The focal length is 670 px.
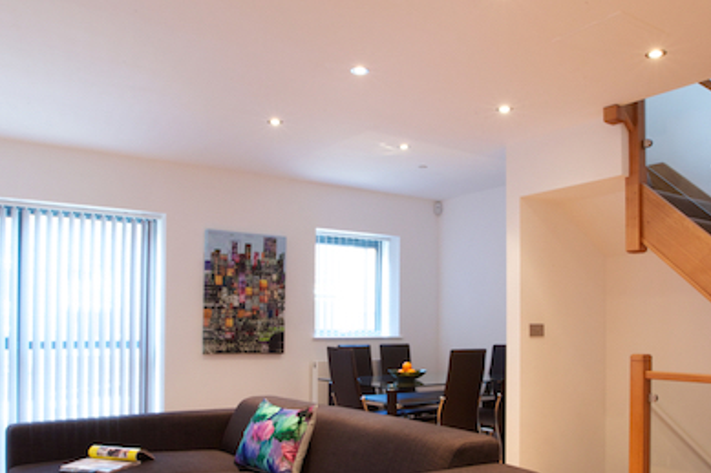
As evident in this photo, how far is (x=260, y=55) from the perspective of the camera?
3.61 metres

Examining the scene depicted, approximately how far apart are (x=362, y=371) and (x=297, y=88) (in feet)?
10.4

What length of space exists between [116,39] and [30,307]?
2841 mm

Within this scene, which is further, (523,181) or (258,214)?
(258,214)

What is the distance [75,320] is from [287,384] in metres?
1.93

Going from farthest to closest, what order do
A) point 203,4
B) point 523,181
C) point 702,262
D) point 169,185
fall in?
point 169,185
point 523,181
point 702,262
point 203,4

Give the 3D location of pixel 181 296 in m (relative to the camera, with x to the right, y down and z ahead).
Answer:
(-1.48, 0.54, 5.82)

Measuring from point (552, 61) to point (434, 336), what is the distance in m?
4.27

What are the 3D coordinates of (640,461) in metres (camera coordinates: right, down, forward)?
(1.71, 1.35, 3.82)

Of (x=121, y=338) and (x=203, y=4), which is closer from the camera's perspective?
(x=203, y=4)

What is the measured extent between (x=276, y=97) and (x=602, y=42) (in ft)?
6.23

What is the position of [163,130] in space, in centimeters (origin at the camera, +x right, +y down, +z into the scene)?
(-136, -73, 500)

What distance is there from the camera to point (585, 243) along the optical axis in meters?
5.34

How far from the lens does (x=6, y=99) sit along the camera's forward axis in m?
4.38

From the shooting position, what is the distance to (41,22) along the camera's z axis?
3297 millimetres

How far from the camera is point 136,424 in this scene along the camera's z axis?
3920mm

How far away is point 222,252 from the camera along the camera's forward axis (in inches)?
238

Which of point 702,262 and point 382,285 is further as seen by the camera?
point 382,285

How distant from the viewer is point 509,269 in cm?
495

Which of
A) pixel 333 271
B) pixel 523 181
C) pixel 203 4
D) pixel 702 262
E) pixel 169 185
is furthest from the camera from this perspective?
pixel 333 271

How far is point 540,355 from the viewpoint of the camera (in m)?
4.86

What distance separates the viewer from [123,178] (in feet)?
18.8

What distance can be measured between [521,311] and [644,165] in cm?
128
